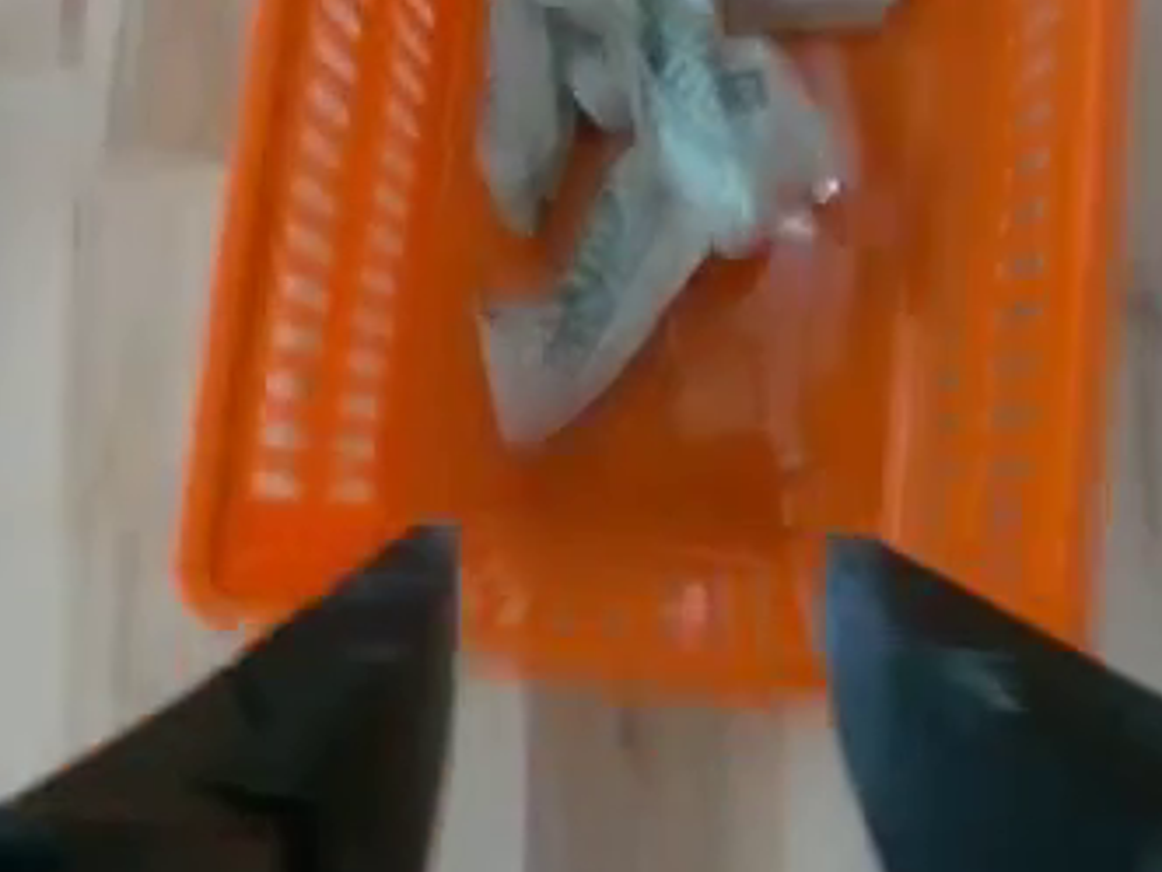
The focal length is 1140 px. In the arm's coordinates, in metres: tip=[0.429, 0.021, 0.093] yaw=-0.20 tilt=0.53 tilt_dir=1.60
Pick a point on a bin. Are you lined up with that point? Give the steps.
Bin: pixel (659, 544)
Where the gripper would land: (679, 591)
Offset right in the picture ≈ -0.004 m
Offset up in the picture ≈ 0.008 m
Picture right, in the arm's axes = (cos(yaw), sin(yaw)) = (cos(-0.20), sin(-0.20)) = (0.980, -0.199)
Picture up, in the arm's axes = (-sin(yaw), cos(yaw)) = (0.199, 0.980)
Move = offset right × picture right + offset up × picture up = -0.004 × (0.980, -0.199) + 0.008 × (0.199, 0.980) = (-0.002, 0.009) m
Target = tip + move = (0.429, 0.021) + (-0.002, 0.009) = (0.427, 0.030) m
Length of the move = √((-0.002)² + 0.009²) = 0.009 m
Lined up (within 0.02 m)? 0.009 < 0.02, so yes
